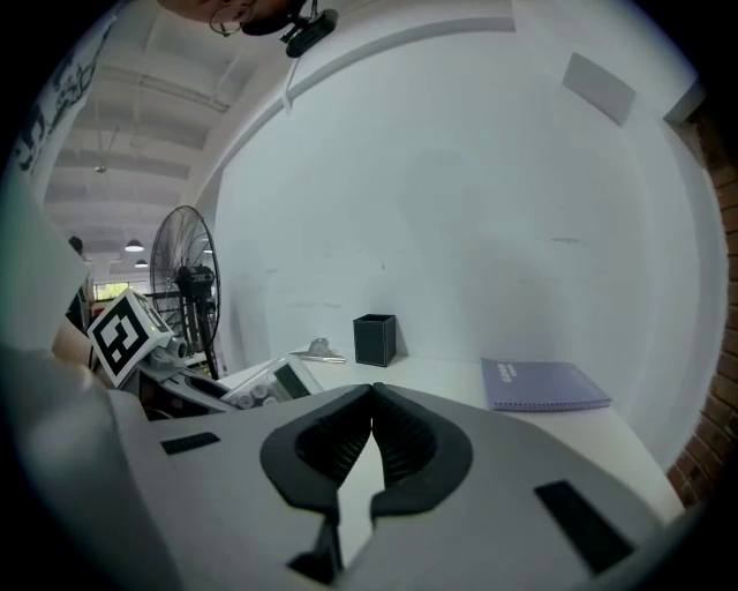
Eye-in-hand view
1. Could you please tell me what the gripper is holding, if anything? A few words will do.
Nothing, it's empty
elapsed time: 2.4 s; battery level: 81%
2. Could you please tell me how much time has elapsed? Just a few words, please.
2.4 s
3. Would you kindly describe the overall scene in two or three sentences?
A gripper with black fingers points towards a white surface against a white wall, with a dark open-topped holder and a purple spiral-bound notebook on it. To the left are a large black fan and a cube with a black-and-white marker pattern. Part of a brick wall shows on the right, and a high white ceiling is visible at the upper left.
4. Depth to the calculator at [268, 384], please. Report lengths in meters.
0.168 m
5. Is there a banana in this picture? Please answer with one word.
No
